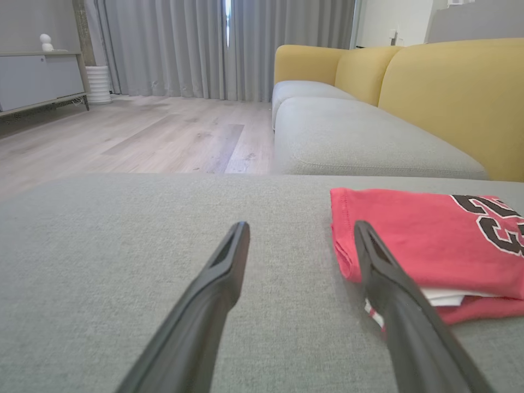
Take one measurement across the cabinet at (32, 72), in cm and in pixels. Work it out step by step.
Real span ≈ 32.2 cm
Opposite edges: (29, 55), (39, 103)
Span in pixels = √((39 - 29)² + (103 - 55)²) = 49 px
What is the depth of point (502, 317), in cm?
20.9
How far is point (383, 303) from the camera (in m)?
0.079
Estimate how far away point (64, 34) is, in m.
2.383
